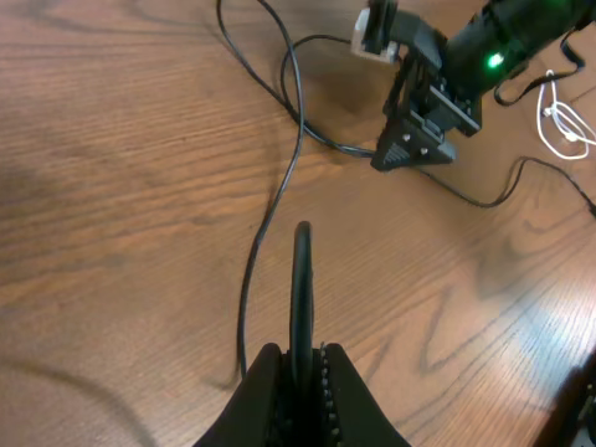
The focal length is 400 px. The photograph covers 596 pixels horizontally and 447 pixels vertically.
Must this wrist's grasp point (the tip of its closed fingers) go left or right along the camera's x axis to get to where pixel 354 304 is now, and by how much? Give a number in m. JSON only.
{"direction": "right", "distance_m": 0.056}

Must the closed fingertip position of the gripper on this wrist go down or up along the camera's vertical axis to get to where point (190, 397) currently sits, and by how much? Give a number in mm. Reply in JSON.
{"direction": "down", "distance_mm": 99}

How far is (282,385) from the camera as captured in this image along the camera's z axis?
0.082 metres

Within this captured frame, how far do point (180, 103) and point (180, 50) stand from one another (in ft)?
0.231

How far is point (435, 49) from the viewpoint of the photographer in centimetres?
33.8

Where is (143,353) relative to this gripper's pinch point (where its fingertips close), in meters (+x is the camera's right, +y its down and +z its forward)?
(-0.117, 0.064, 0.208)

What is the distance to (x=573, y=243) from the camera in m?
0.637

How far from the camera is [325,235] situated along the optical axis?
0.422m

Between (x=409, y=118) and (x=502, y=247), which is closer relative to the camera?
(x=409, y=118)

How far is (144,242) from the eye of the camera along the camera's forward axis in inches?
13.20

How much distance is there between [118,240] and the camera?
0.327 metres

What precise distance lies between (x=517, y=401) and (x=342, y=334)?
0.241 meters

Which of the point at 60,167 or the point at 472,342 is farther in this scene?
the point at 472,342

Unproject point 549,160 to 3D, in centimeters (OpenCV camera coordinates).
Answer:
(44.7, -11.2, 70.7)

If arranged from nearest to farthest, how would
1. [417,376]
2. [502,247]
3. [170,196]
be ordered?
[170,196] < [417,376] < [502,247]

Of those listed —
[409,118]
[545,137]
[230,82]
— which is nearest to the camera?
[409,118]

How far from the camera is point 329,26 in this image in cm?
56.2

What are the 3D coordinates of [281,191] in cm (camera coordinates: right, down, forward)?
(-1.7, -3.2, 41.4)

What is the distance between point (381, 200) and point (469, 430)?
0.860 ft

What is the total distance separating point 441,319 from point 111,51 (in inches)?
17.41

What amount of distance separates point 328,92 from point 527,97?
1.564 ft

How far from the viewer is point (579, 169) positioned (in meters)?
0.748

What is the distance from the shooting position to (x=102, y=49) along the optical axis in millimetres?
387

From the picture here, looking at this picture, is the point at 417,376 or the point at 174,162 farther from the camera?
the point at 417,376

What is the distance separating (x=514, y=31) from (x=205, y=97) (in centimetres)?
28.6

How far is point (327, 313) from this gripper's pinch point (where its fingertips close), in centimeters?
29.8

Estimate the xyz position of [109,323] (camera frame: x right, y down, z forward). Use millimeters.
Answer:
(-140, 74, 301)
